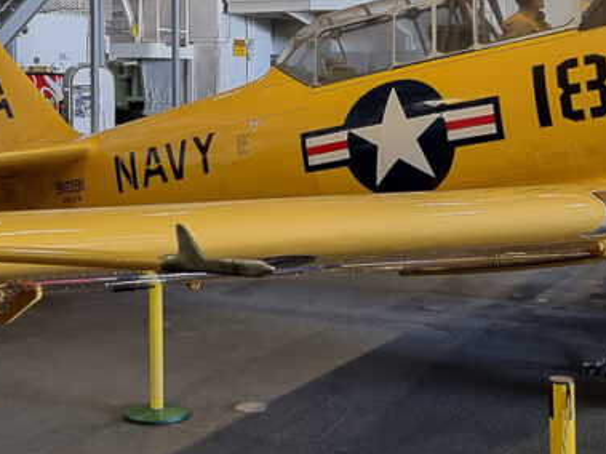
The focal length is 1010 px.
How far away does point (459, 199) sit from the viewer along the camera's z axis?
13.3 ft

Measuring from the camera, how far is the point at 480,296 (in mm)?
8023

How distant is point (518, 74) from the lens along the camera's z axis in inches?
200

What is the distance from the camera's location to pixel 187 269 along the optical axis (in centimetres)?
255

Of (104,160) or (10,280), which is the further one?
(104,160)

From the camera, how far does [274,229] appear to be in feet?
10.7

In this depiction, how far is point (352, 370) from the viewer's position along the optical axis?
5863 millimetres

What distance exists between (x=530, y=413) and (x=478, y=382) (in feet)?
1.82

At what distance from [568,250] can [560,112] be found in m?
0.92

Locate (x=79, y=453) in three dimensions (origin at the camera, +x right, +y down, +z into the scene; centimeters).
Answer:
(-99, 99, 451)

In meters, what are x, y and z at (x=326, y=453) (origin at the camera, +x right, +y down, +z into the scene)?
(0.10, 0.99, 4.53)

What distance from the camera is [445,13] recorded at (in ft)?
17.6

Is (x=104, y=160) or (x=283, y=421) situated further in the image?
(x=104, y=160)

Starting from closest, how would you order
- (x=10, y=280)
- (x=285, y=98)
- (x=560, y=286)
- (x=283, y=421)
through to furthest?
(x=10, y=280) < (x=283, y=421) < (x=285, y=98) < (x=560, y=286)

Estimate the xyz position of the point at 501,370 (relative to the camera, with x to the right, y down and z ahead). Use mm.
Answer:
(1130, 807, 5849)

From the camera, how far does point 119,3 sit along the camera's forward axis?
15428mm

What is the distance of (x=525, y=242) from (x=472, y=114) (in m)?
1.55

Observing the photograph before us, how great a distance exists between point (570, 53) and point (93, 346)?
3.43 m

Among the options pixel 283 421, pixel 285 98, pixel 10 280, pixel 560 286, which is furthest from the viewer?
pixel 560 286

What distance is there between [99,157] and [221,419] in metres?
2.45

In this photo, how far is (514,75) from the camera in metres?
5.10

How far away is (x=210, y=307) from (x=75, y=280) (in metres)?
4.49

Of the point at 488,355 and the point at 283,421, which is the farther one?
the point at 488,355
